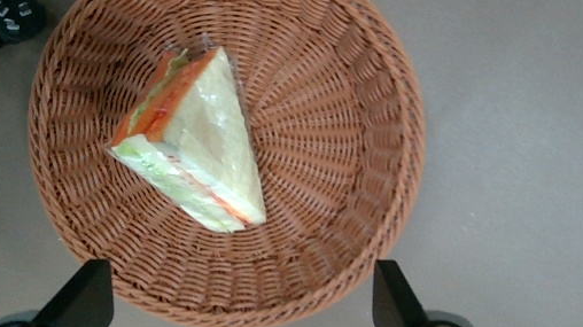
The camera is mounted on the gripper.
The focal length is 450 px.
Q1. To tow the sandwich toward the nearer side edge of the picture, do you pull it right?
Options: yes | no
A1. no

Q2. After a horizontal flip (left swapped with right), which half of the image would the sandwich be in, right or left?
Options: right | left
A2. right

